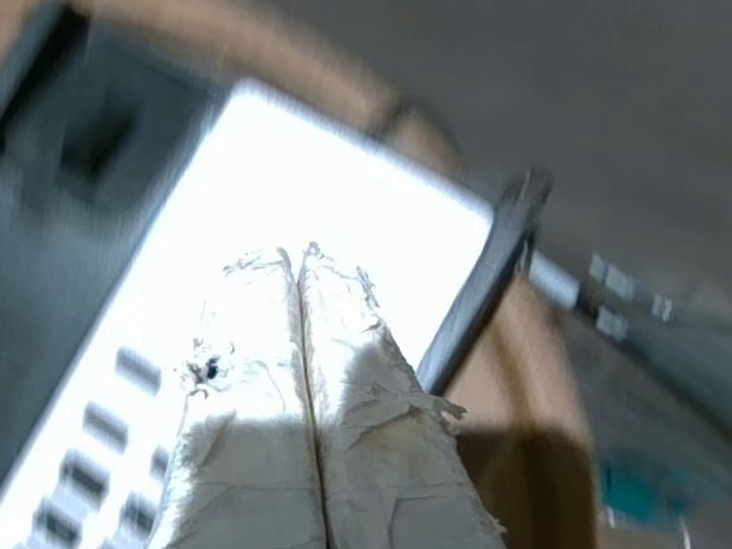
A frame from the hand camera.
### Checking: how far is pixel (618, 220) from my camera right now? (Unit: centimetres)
52.4

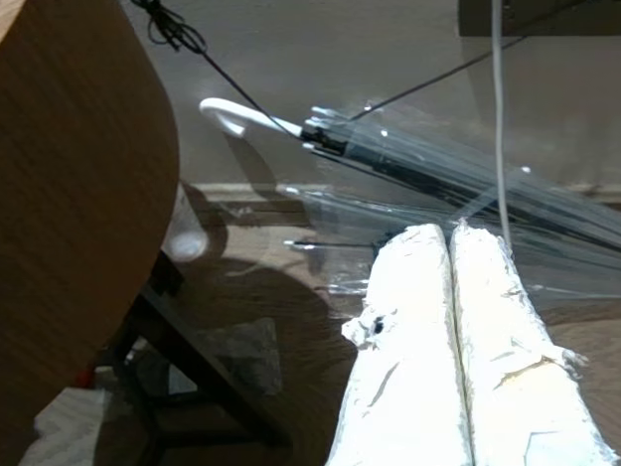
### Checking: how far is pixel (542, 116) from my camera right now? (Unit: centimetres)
68.9

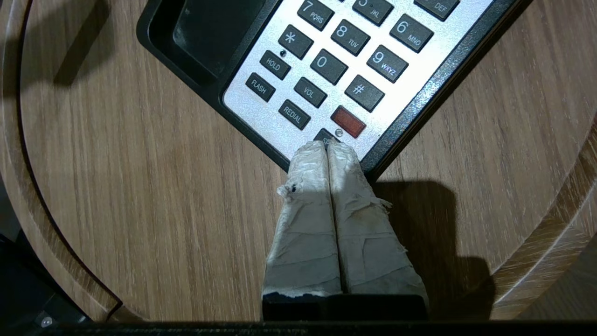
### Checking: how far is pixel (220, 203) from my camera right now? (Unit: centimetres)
17.8

